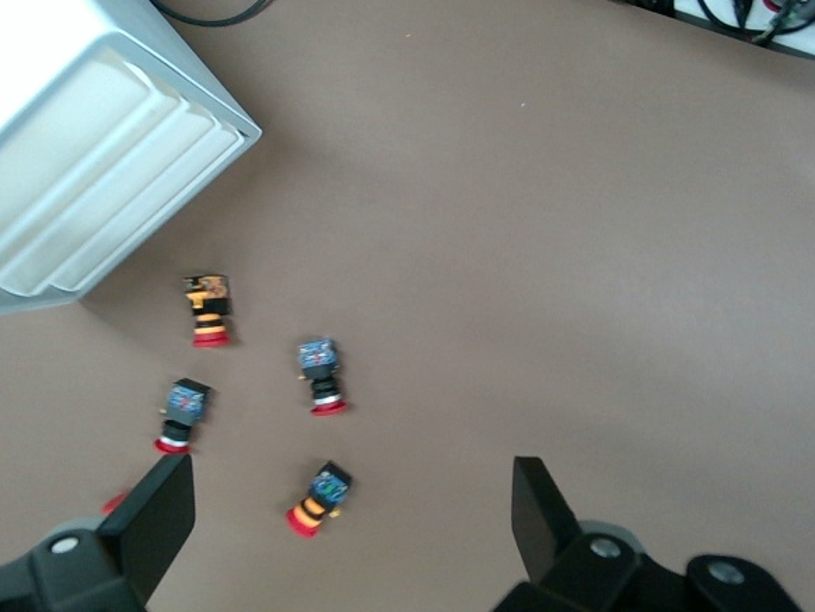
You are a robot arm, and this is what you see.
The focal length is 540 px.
### Tell me which way, left or right, the TCP should go for the white box located at (59, 151).
Left for the white box located at (59, 151).

### Sideways adjustment for the red-capped button located at (317, 497)? No need to be exact.
Around 0.06 m left.

### Along the tool's up/down axis, how far is the white box located at (59, 151) from the gripper's pointing line? No need to be exact.
Roughly 0.13 m up.

